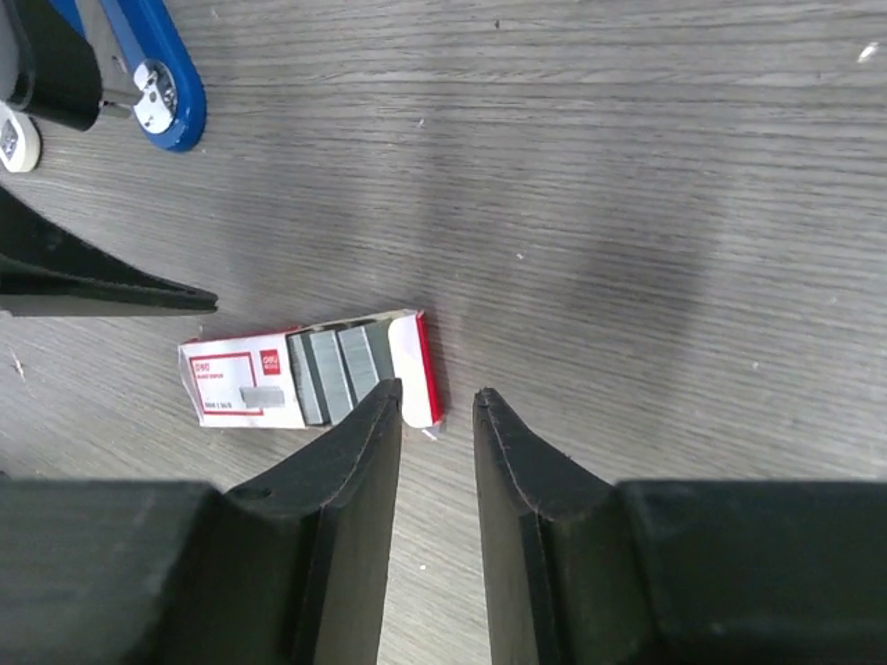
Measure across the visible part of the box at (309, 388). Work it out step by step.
Real size ≈ 3.9 cm
Opposite edges: (301, 327), (315, 426)
Apparent size = √((315 - 301)² + (426 - 327)²) = 100 px
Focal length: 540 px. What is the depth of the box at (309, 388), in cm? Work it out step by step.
Depth = focal length · real size / apparent size = 540 · 3.9 / 100 = 21.1 cm
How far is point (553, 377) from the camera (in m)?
0.167
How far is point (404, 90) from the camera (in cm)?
17.2
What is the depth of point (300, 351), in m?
0.206
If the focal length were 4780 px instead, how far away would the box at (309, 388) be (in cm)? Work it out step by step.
Depth = focal length · real size / apparent size = 4780 · 3.9 / 100 = 186.4 cm
